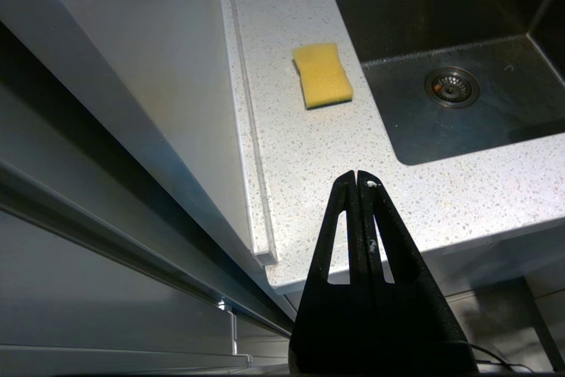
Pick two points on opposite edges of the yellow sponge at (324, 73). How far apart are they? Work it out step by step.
True size ≈ 5.6 cm
Opposite edges: (300, 80), (343, 68)
Size in the image = √((343 − 300)² + (80 − 68)²) = 45 px
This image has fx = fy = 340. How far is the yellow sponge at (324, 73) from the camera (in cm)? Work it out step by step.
Depth = focal length × true size / size in the image = 340 × 5.6 / 45 = 42.3 cm
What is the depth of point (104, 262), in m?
0.169
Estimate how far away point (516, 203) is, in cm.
37.3
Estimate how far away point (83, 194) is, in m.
0.151
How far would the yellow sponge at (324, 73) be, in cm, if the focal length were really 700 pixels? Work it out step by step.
Depth = focal length × true size / size in the image = 700 × 5.6 / 45 = 87.1 cm
